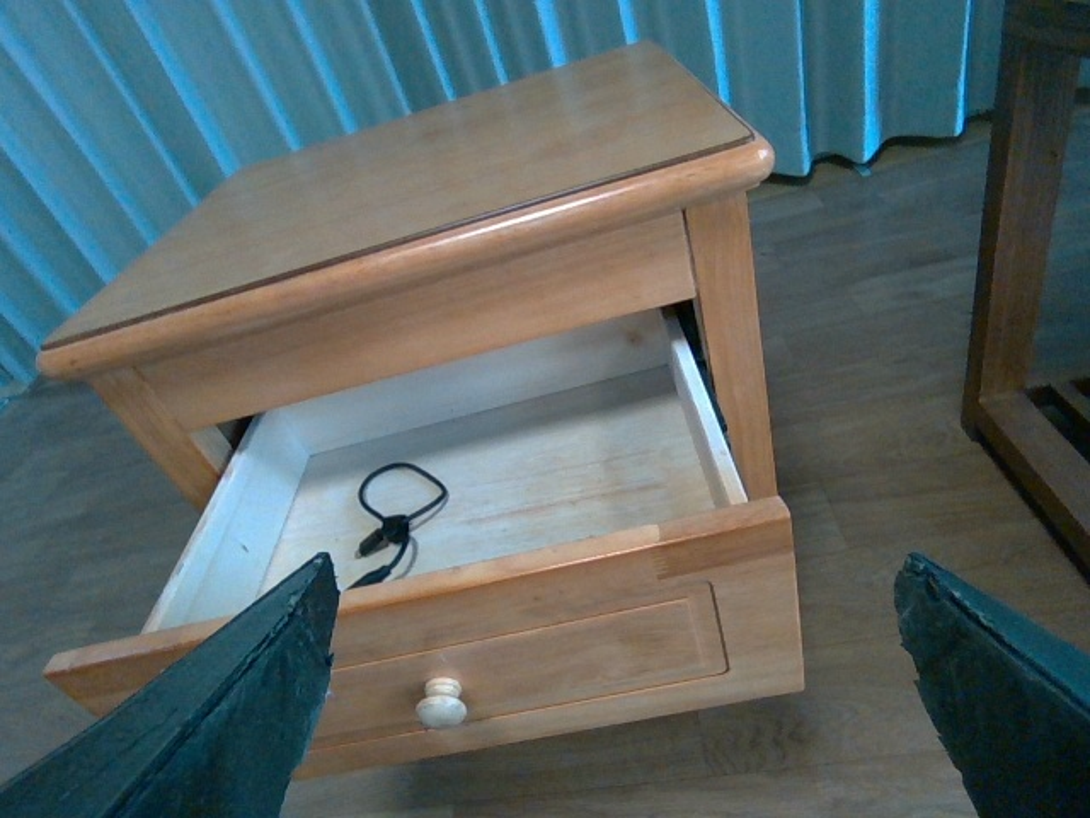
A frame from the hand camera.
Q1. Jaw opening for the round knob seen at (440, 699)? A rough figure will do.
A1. 2 centimetres

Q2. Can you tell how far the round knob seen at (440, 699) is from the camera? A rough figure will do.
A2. 33 centimetres

